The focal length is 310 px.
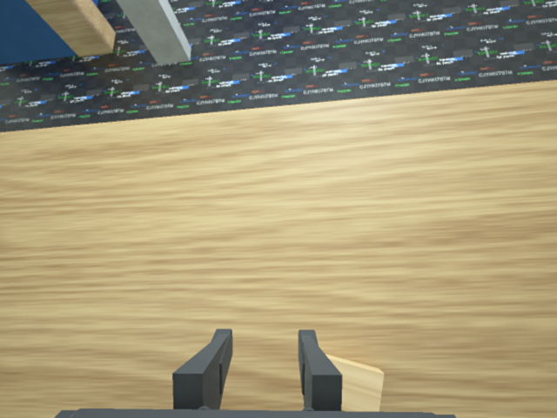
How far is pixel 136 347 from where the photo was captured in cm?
23.3

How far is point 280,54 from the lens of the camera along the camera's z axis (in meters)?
1.410

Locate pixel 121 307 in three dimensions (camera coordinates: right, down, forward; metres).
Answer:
(-0.124, 0.078, 0.244)

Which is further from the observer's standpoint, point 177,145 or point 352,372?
point 177,145

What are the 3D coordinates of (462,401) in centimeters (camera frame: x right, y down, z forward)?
(11.9, 12.4, 19.9)

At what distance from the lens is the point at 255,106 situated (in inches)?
52.87

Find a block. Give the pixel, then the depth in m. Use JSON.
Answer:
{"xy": [359, 385], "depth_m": 0.195}

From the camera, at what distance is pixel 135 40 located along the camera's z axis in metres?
1.542

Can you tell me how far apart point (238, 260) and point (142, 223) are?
92 mm

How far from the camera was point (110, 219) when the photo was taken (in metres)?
0.268

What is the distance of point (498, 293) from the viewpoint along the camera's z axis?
215 millimetres

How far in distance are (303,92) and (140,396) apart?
1299mm

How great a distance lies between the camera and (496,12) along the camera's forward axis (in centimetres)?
134.0

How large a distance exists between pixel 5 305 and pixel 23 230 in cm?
6.4

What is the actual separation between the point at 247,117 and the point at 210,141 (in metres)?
0.040

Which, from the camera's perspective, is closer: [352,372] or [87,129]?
[352,372]

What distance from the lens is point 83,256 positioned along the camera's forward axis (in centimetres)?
26.0

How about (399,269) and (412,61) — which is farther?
(412,61)
